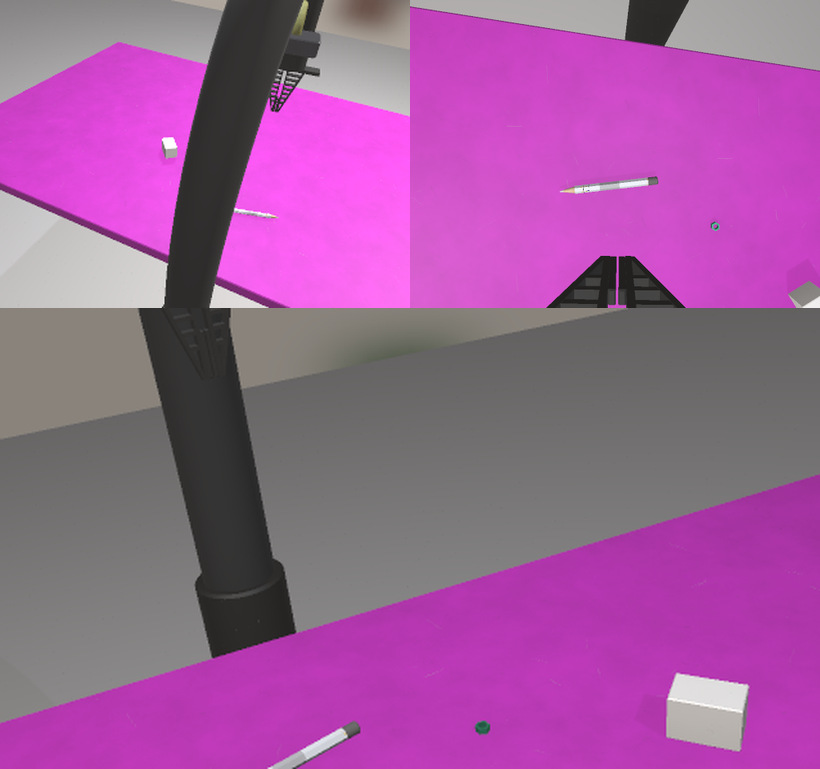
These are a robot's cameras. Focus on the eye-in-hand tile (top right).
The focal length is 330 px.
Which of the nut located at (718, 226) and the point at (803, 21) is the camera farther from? point at (803, 21)
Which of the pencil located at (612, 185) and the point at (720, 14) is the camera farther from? point at (720, 14)
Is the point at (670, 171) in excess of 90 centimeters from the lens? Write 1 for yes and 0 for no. 0
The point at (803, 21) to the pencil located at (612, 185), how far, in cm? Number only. 127.0
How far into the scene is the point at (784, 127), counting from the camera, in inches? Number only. 16.3
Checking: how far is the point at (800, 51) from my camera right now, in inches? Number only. 50.5
